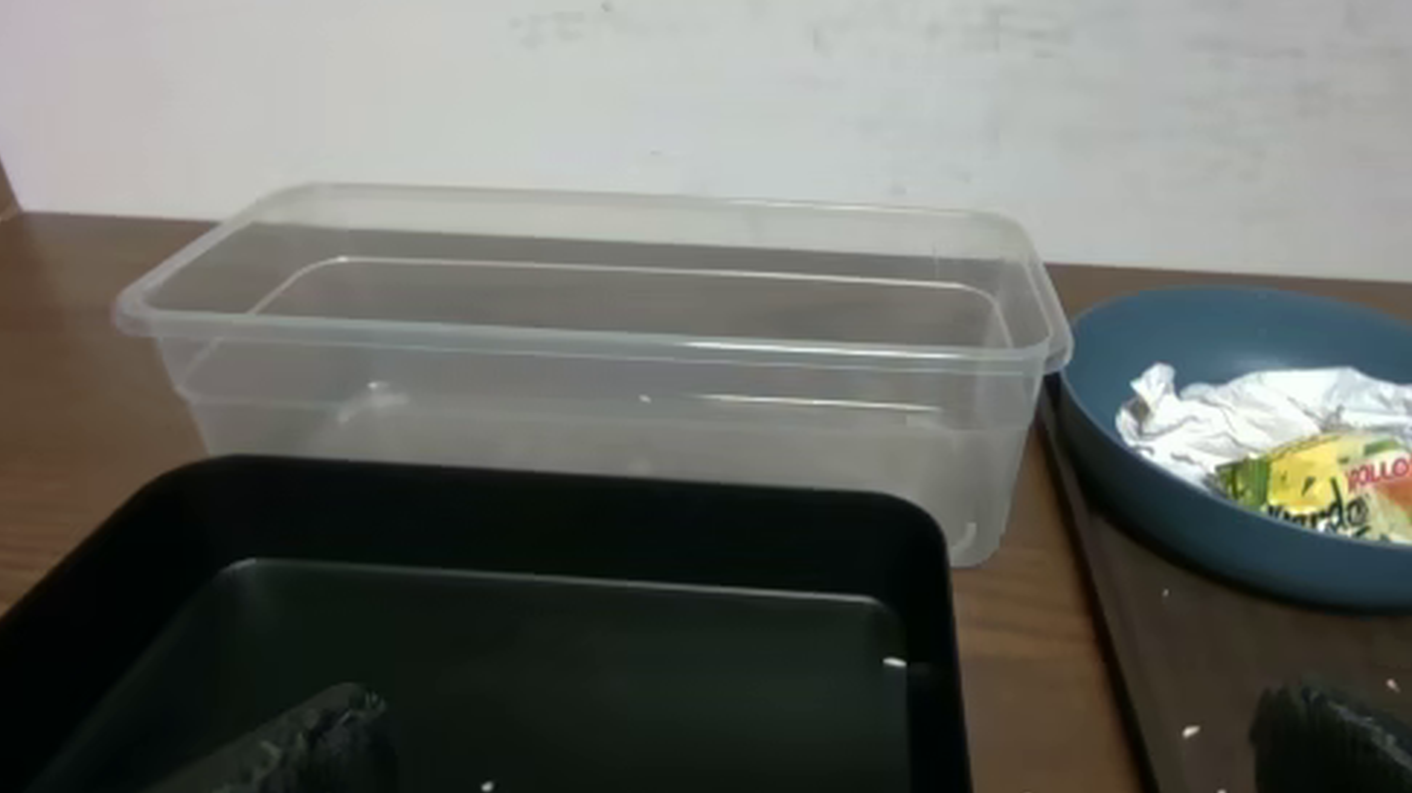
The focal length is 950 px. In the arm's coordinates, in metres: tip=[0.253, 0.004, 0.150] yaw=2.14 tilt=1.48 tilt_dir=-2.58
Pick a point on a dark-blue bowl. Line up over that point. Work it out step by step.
Dark-blue bowl: pixel (1224, 332)
Where the gripper would land: below the picture
Gap right in the picture ≈ 0.212 m
Gap up in the picture ≈ 0.356 m
Picture right, in the arm's axes = (cos(yaw), sin(yaw)) = (cos(2.14), sin(2.14)) = (-0.539, 0.842)
Picture up, in the arm's axes = (-sin(yaw), cos(yaw)) = (-0.842, -0.539)
Move = gap right * picture right + gap up * picture up = 0.212 * (-0.539, 0.842) + 0.356 * (-0.842, -0.539) = (-0.414, -0.013) m
New position = tip + move = (0.253, 0.004) + (-0.414, -0.013) = (-0.161, -0.009) m
Length of the move = sqrt((-0.414)^2 + (-0.013)^2) = 0.414 m
Lined up before moving (within 0.02 m)? 0.414 >= 0.02, so no
